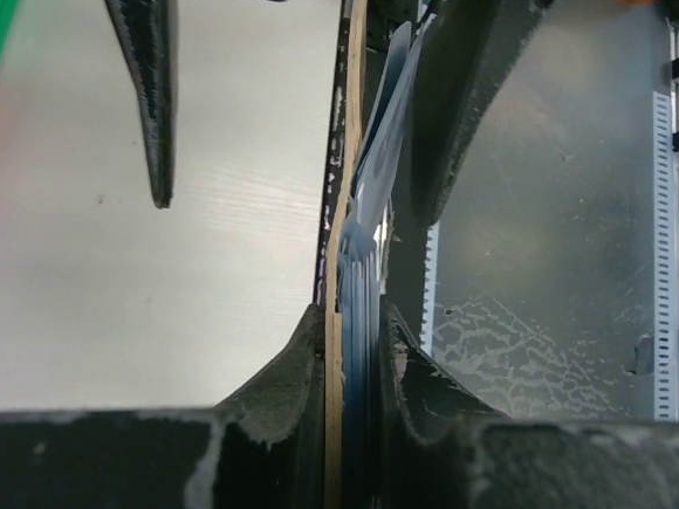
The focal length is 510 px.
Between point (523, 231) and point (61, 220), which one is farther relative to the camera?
point (523, 231)

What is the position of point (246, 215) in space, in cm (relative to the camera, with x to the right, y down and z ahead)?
(-8.4, -3.5, 46.4)

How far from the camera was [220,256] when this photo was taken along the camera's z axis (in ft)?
1.482

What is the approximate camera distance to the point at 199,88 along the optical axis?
46.0 centimetres

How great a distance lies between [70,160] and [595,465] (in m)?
0.459

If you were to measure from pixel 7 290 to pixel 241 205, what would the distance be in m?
0.192

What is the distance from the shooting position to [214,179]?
1.499ft

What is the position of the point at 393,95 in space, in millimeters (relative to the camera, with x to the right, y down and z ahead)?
(15, -45, 142)

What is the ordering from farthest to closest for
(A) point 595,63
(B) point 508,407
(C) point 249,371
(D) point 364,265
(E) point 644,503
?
(A) point 595,63, (B) point 508,407, (C) point 249,371, (D) point 364,265, (E) point 644,503

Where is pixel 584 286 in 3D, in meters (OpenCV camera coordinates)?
(0.298, 0.038, 0.602)

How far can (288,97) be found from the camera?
49.0cm

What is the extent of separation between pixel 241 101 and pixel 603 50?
0.499m

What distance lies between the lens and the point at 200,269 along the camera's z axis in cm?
44.5

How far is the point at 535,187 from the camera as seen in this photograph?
0.590 meters

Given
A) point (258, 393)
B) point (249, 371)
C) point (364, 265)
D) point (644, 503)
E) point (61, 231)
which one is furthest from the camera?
point (249, 371)

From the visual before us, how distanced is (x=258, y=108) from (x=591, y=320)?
1.497ft

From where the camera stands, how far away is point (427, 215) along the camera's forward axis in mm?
167

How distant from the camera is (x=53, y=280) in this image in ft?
1.325

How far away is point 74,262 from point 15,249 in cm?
4.1

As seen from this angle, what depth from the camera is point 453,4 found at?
15.4 cm

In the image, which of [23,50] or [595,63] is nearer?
[23,50]

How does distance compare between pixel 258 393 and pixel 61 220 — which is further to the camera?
pixel 61 220

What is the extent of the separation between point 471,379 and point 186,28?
44.2 cm
